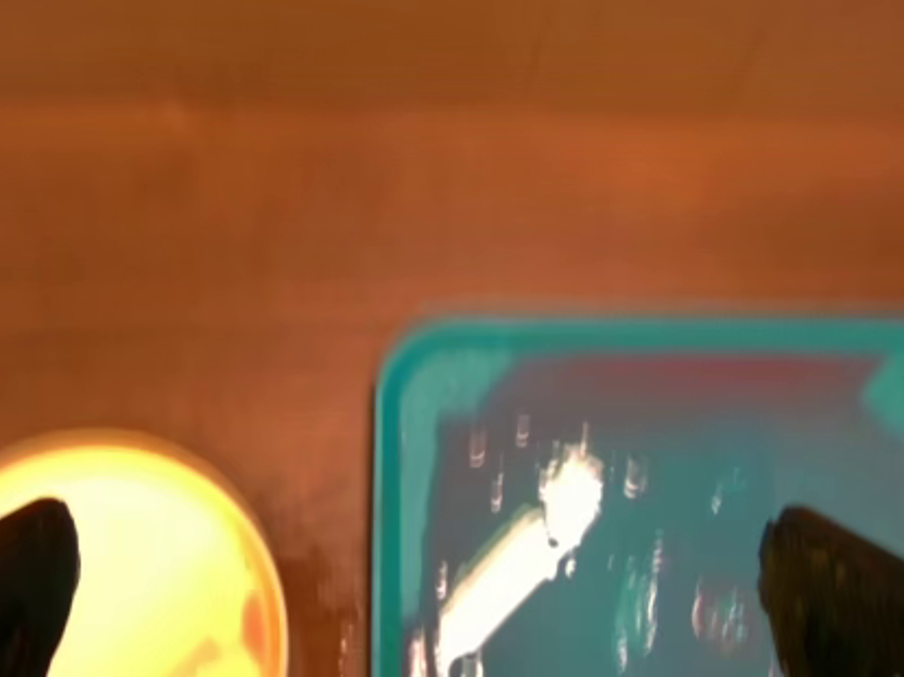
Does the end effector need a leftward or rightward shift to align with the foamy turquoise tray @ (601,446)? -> right
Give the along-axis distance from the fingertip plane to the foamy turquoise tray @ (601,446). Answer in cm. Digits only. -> 23.7
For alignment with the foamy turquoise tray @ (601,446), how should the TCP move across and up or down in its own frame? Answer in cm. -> right: 9.7, down: 17.6
